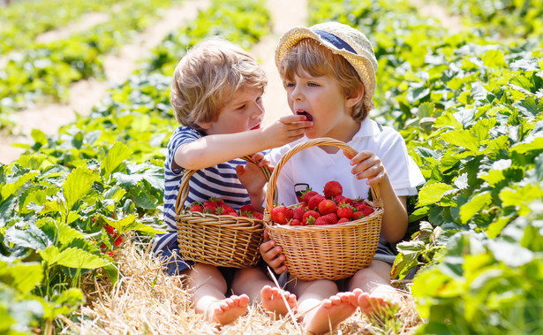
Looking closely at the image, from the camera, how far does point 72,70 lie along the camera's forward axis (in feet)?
34.1

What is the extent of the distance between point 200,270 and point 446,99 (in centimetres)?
233

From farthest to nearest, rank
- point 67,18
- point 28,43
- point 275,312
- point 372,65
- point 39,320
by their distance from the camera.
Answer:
point 67,18, point 28,43, point 372,65, point 275,312, point 39,320

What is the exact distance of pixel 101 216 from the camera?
2896 mm

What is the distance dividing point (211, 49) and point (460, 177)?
164 cm

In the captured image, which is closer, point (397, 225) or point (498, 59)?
point (397, 225)

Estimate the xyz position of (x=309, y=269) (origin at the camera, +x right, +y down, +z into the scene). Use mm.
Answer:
(183, 489, 2648)

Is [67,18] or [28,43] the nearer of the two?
[28,43]

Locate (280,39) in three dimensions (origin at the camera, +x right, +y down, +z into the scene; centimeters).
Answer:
(5, -74, 317)

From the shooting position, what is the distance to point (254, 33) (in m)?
12.7

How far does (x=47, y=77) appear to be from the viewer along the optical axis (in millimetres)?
9703

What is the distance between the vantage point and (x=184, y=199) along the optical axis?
9.71 ft

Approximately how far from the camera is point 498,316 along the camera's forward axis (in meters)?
1.41

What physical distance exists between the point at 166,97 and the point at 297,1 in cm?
1847

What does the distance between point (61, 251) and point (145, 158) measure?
1700mm

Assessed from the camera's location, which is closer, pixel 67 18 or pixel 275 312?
pixel 275 312

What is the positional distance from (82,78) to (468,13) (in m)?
8.78

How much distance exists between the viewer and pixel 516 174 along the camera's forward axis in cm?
202

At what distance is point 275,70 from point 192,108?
21.0ft

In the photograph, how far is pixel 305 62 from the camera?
2979 mm

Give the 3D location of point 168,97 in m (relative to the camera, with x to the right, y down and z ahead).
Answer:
(-1.12, -0.75, 5.94)

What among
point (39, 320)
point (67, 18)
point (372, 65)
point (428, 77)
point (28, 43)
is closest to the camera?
point (39, 320)

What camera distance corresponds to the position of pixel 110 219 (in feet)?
9.40
